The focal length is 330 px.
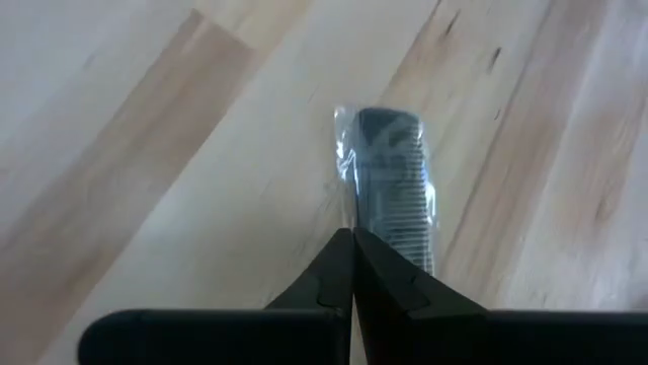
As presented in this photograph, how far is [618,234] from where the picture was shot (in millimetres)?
161

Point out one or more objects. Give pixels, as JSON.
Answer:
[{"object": "clear wrapper", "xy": [390, 193]}]

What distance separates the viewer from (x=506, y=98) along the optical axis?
0.506ft

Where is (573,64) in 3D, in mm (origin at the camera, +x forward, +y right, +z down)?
(171, 131, -64)

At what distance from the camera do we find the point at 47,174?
0.321 ft

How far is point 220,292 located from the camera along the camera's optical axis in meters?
0.11

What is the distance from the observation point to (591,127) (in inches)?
6.61

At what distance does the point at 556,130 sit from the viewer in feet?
0.53

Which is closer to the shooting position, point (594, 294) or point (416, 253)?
point (416, 253)

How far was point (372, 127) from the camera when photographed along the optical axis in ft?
0.42

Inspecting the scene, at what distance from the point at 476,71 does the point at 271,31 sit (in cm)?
9.4

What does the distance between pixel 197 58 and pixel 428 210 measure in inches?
4.08

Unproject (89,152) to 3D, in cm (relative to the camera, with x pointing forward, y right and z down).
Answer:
(10.2, -7.4, -1.0)

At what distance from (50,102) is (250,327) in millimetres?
111

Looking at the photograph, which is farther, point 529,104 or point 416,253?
point 529,104

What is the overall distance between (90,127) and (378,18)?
11.7 centimetres

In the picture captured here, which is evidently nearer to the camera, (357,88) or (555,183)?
(357,88)

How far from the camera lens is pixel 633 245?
0.535 ft
